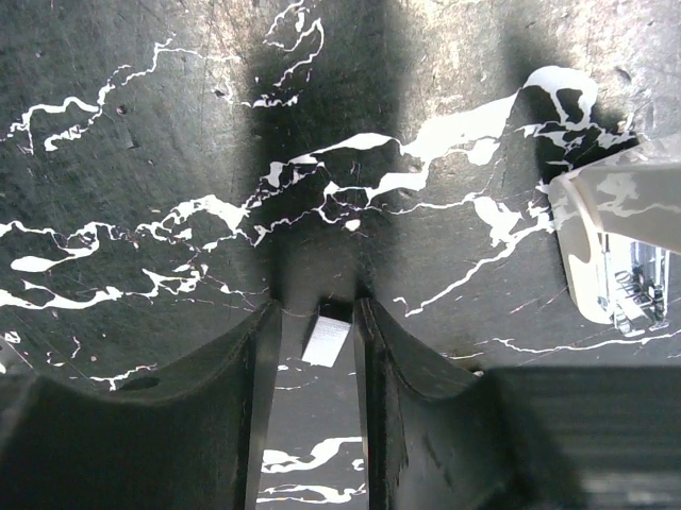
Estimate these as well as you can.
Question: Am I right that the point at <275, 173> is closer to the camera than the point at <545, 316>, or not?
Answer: yes

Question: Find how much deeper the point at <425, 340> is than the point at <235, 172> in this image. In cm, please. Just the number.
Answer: 3.9

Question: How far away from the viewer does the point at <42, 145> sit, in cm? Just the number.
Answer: 11.7

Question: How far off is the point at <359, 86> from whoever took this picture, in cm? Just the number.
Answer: 10.8

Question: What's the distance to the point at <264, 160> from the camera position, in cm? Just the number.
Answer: 12.0

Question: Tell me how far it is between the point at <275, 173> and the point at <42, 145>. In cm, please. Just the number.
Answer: 6.6

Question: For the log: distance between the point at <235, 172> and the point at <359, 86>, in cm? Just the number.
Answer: 4.3

